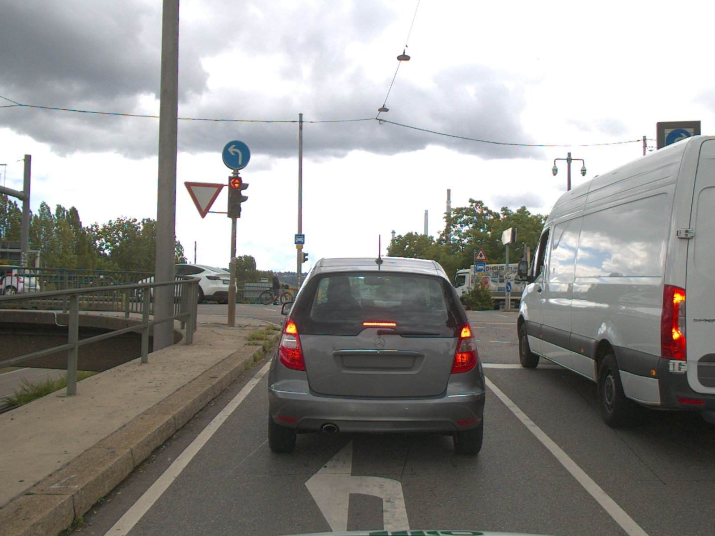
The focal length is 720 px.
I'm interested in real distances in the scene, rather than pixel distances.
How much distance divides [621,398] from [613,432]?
1.38 ft

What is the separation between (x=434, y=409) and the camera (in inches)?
211

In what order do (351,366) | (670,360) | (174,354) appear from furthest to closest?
(174,354)
(670,360)
(351,366)

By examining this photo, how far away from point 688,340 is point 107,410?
5134 mm

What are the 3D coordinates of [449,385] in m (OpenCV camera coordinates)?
(0.71, 0.86, 5.53)

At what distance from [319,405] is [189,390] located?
2566 mm

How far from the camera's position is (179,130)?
12255mm

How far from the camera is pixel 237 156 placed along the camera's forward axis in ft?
51.7

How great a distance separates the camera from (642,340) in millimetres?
6383

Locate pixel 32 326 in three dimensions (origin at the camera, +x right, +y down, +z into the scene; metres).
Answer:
(-7.91, 1.36, 17.96)

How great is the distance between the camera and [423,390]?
5441mm

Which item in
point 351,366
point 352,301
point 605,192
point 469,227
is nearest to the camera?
point 351,366

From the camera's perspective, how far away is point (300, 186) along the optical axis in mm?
46928

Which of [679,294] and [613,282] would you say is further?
[613,282]

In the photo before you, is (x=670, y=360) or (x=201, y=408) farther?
(x=201, y=408)

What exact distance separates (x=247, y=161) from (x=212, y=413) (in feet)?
30.5

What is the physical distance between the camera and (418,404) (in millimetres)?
5349

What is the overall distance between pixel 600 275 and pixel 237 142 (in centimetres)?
1000

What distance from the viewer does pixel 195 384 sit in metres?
7.99

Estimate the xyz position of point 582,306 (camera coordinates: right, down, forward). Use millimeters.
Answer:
(2624, 423, 8306)

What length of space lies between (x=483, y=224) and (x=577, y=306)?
6495 centimetres

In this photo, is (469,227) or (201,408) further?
(469,227)

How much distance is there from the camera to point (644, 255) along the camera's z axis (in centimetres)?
653
